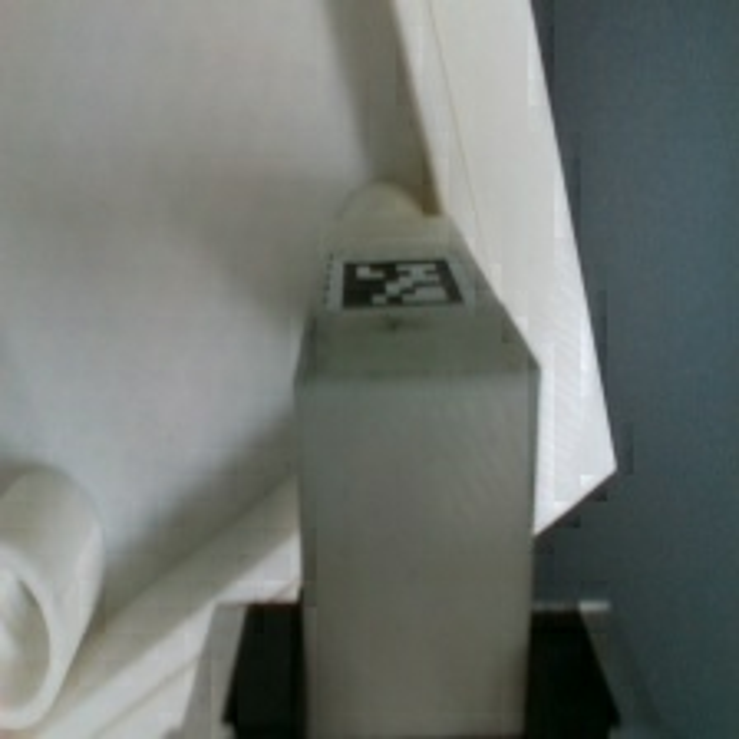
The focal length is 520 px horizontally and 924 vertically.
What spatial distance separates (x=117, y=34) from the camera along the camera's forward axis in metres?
0.141

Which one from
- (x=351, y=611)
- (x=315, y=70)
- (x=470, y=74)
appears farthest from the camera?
(x=315, y=70)

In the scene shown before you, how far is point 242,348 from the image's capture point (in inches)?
6.21

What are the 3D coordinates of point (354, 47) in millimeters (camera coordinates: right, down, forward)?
(-6, -49, 144)

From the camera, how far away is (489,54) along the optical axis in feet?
0.398

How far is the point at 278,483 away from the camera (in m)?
0.166

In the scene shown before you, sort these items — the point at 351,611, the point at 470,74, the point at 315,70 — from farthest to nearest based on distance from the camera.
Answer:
the point at 315,70 → the point at 470,74 → the point at 351,611

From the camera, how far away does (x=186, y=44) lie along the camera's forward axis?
0.467 ft

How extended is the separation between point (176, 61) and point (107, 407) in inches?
2.47

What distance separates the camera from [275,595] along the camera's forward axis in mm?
146

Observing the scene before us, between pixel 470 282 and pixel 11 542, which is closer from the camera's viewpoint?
pixel 470 282

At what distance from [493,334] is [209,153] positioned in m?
0.107

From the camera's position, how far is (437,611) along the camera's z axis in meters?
0.063

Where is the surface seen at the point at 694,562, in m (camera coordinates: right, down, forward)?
(0.110, 0.039, 0.180)

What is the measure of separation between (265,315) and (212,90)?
0.125 ft

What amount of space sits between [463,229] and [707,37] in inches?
3.30

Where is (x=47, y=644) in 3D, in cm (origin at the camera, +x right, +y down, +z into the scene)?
(-9.3, 4.5, 14.8)

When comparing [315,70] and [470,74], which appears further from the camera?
[315,70]

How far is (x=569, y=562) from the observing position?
178 mm

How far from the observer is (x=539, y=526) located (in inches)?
5.61

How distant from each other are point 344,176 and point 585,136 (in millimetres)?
71
